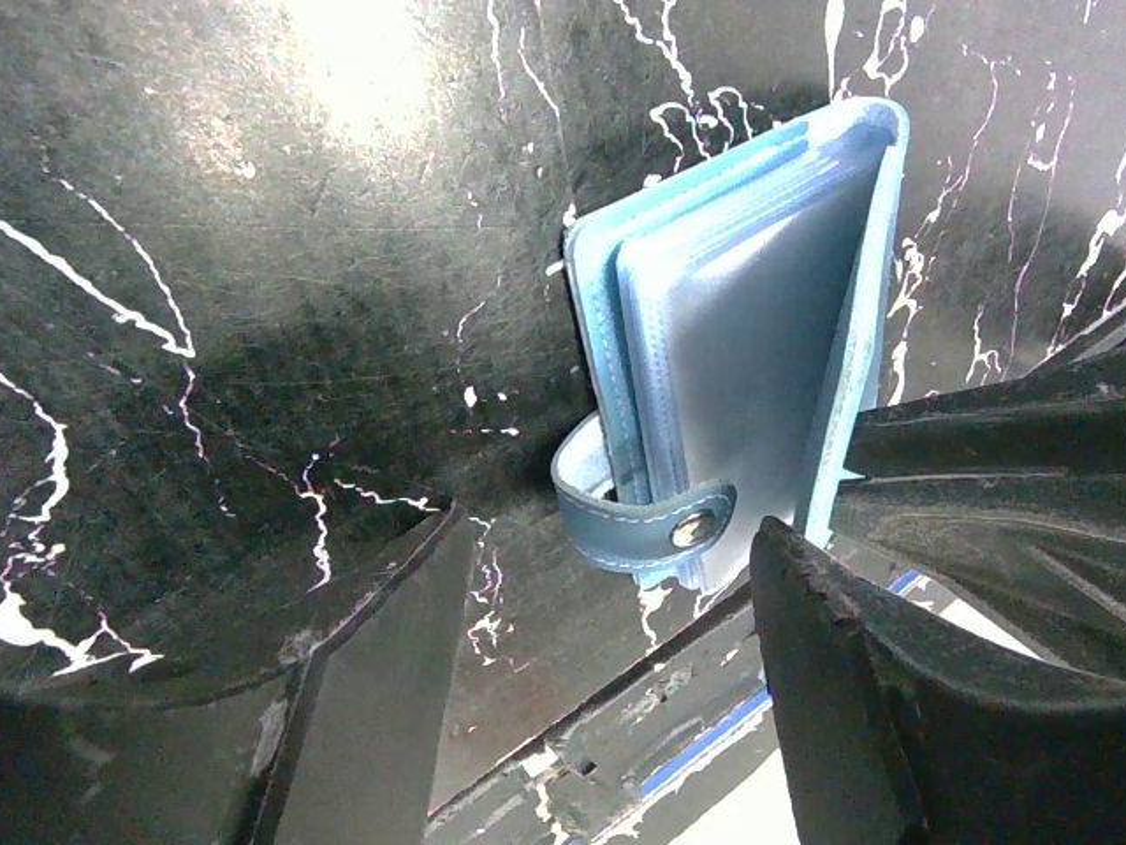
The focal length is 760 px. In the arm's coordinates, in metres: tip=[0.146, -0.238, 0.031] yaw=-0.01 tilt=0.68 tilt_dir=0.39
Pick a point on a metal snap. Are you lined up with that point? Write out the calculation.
Metal snap: pixel (694, 527)
Spot straight below the gripper: (604, 520)
Offset right in the picture ≈ 0.013 m
Offset up in the picture ≈ 0.000 m
Picture right, in the arm's axes = (cos(yaw), sin(yaw)) = (cos(-0.01), sin(-0.01)) = (1.000, -0.010)
Picture up, in the arm's axes = (-sin(yaw), cos(yaw)) = (0.010, 1.000)
Move = offset right · picture right + offset up · picture up = 0.013 · (1.000, -0.010) + 0.000 · (0.010, 1.000) = (0.013, 0.000) m
Target = tip + move = (0.146, -0.238) + (0.013, 0.000) = (0.159, -0.238) m
Length of the move = √(0.013² + 0.000²) = 0.013 m
Lined up (within 0.02 m)? 0.013 < 0.02, so yes
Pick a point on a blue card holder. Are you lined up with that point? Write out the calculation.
Blue card holder: pixel (731, 263)
Spot straight below the gripper: (604, 520)
Offset right in the picture ≈ 0.037 m
Offset up in the picture ≈ 0.041 m
Picture right, in the arm's axes = (cos(yaw), sin(yaw)) = (cos(-0.01), sin(-0.01)) = (1.000, -0.010)
Picture up, in the arm's axes = (-sin(yaw), cos(yaw)) = (0.010, 1.000)
Move = offset right · picture right + offset up · picture up = 0.037 · (1.000, -0.010) + 0.041 · (0.010, 1.000) = (0.037, 0.041) m
Target = tip + move = (0.146, -0.238) + (0.037, 0.041) = (0.183, -0.197) m
Length of the move = √(0.037² + 0.041²) = 0.055 m
Lined up (within 0.02 m)? 0.055 ≥ 0.02, so no
